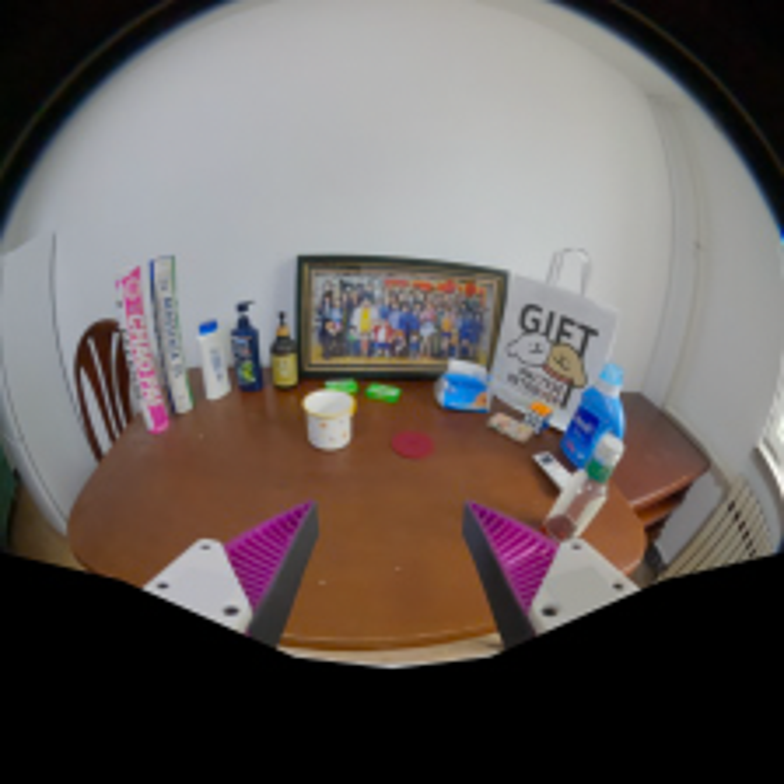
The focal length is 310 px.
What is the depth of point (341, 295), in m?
0.791
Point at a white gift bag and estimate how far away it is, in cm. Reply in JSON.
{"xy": [558, 341], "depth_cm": 65.4}
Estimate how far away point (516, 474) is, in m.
0.563
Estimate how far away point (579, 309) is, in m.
0.588
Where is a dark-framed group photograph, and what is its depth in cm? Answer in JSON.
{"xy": [362, 316], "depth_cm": 81.6}
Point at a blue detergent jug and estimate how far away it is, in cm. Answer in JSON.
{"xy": [600, 411], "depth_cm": 52.0}
